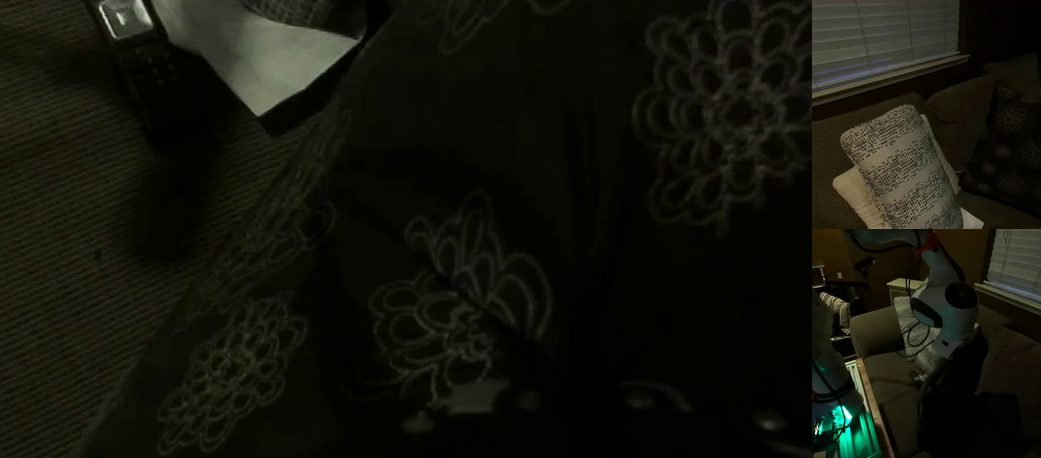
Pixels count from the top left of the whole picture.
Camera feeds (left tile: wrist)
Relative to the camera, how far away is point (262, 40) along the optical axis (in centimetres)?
65.2

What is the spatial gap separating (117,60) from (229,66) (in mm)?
86

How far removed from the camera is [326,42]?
65.1cm

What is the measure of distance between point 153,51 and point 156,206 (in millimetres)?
123

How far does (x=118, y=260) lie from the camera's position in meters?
0.599

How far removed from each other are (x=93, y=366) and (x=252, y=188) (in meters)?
0.181

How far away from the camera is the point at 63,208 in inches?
23.64

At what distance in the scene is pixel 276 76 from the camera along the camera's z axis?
2.123ft

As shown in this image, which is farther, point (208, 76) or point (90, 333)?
point (208, 76)

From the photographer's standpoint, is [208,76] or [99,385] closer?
[99,385]

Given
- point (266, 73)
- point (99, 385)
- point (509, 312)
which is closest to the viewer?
point (509, 312)

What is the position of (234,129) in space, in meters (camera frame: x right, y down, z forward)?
(-0.139, -0.079, 0.649)

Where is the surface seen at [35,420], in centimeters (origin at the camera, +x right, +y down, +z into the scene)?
(-26.4, 13.6, 55.6)

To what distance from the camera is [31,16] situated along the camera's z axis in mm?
638

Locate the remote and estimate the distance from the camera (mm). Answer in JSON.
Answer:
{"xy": [122, 23], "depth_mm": 635}

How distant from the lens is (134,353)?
58.3 cm

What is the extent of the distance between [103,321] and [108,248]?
5.6 centimetres

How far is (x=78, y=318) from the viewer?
22.85 inches
